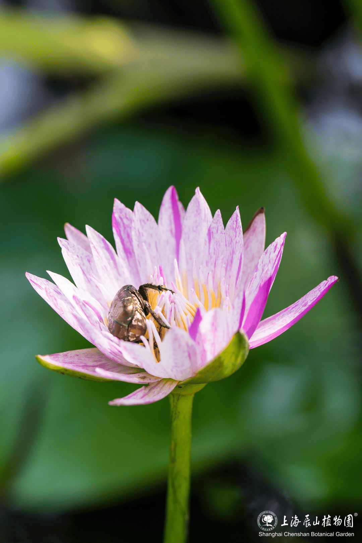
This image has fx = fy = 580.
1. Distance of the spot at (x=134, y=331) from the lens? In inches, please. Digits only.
6.4
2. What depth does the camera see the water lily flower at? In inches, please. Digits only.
7.0
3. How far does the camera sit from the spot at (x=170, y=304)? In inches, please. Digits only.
6.9
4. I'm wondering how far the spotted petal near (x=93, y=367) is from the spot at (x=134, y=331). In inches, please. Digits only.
0.7
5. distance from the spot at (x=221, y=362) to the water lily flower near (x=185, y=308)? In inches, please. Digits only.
1.1
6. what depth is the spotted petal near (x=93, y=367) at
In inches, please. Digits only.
6.6
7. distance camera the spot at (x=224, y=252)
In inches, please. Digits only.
7.0
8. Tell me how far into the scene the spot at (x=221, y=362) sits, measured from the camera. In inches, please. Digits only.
6.0
